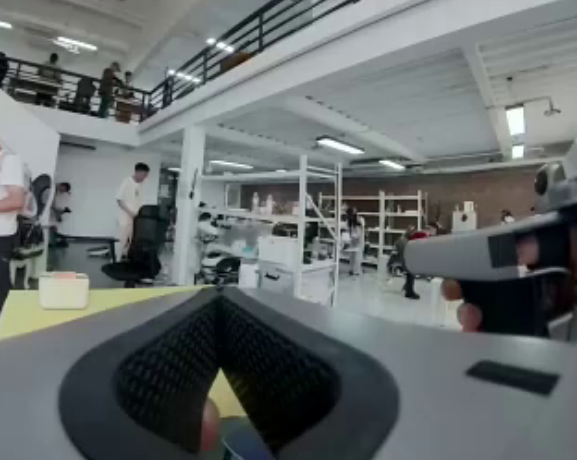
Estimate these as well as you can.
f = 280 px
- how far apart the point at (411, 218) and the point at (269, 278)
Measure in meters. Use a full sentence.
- The direct distance between the point at (411, 218) and the point at (269, 278) works out to 5.30 metres.
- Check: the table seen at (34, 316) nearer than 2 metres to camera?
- Yep.
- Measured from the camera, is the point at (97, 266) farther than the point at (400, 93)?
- Yep.
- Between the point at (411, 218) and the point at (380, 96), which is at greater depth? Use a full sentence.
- Ranking the point at (411, 218) and the point at (380, 96) by depth, the farther comes out as the point at (411, 218).
